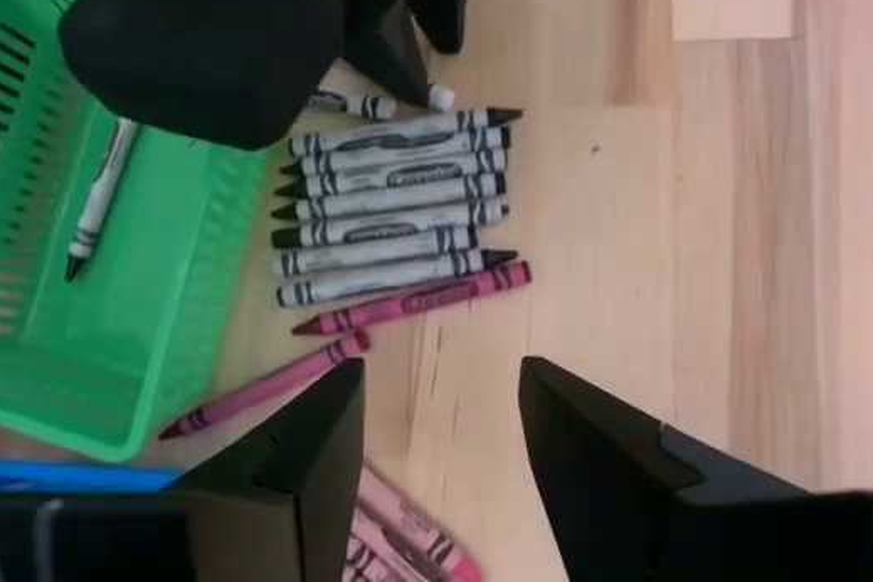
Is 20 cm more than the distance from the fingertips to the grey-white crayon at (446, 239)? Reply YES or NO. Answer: YES
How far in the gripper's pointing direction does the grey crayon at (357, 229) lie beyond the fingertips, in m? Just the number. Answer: 0.107
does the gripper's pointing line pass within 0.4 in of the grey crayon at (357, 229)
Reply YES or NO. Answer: NO
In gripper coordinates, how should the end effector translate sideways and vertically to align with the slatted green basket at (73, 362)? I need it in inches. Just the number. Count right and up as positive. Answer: -5.6, -2.1
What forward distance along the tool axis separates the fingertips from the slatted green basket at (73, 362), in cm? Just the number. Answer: 10.0
